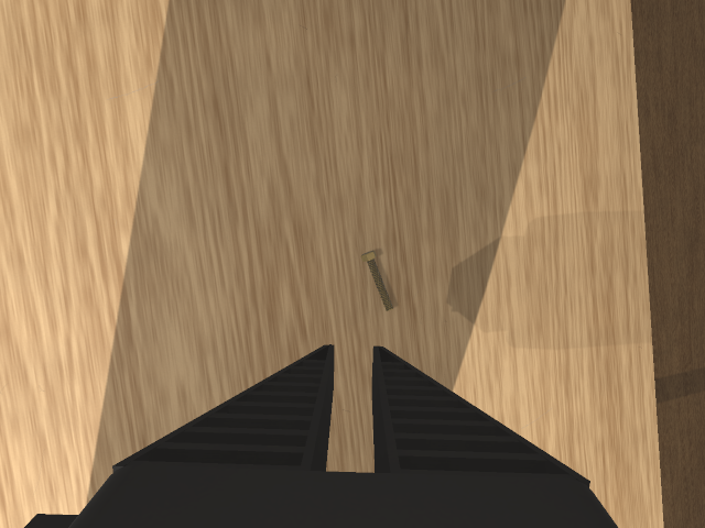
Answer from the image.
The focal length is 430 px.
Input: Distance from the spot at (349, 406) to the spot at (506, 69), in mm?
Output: 228 mm.
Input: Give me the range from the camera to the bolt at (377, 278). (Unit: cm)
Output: 24.7 cm.
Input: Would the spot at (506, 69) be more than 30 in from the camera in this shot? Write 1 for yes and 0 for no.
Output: 0
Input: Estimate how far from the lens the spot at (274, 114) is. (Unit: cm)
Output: 23.4 cm.
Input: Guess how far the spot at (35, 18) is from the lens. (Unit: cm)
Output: 20.4 cm.
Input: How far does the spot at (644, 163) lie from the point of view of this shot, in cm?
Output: 121.4 cm.
